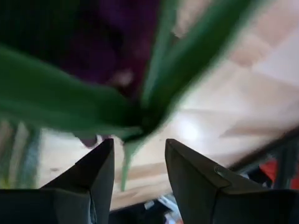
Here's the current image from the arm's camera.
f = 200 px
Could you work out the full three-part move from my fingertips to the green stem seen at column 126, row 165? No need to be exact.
Left: 6mm / down: 59mm / forward: 71mm
